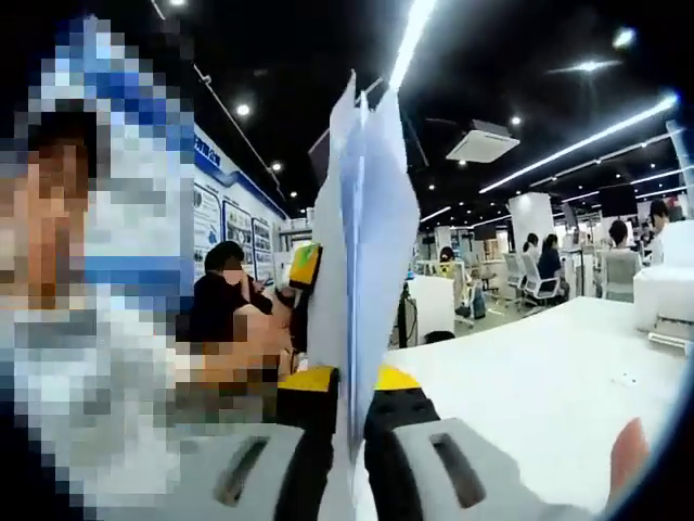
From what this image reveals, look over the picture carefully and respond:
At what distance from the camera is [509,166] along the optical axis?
344.6cm

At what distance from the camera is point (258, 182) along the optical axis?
3.727 m

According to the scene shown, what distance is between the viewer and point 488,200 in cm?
461.3

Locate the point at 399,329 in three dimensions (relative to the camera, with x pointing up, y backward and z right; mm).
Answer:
(-270, -894, 212)

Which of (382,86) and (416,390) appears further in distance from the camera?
(382,86)

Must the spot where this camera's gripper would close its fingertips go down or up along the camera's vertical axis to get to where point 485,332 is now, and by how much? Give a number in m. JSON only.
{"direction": "down", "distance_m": 0.153}

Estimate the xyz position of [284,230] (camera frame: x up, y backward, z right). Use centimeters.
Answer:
(71.9, -482.7, -138.2)

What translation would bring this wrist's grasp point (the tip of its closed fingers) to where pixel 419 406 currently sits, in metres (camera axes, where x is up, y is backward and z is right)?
(0.000, 0.055, 0.016)

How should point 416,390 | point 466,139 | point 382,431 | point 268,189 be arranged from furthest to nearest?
point 268,189 → point 466,139 → point 416,390 → point 382,431

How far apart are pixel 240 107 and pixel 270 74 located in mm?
618

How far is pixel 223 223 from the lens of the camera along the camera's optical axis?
2461mm

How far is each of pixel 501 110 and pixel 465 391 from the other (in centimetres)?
335.5

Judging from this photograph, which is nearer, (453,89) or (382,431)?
(382,431)

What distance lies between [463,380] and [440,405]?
0.303ft

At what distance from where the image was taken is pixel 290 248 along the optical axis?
194.52 inches

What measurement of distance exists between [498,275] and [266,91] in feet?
16.072

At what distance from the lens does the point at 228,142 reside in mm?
2475

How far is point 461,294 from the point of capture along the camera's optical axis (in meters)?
2.390

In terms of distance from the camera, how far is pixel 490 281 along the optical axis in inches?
157.50

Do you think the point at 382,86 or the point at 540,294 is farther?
the point at 540,294

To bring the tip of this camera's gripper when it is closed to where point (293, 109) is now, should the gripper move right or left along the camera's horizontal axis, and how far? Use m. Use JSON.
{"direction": "left", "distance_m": 0.671}

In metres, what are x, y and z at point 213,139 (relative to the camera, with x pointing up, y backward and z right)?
(1.489, -2.091, -1.618)

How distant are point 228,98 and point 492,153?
12.031 feet

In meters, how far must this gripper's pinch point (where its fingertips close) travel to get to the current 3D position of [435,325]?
2.044

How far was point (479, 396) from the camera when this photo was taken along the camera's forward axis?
0.292 meters

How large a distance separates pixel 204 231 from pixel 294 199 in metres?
3.134

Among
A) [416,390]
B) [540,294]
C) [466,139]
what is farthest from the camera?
[466,139]
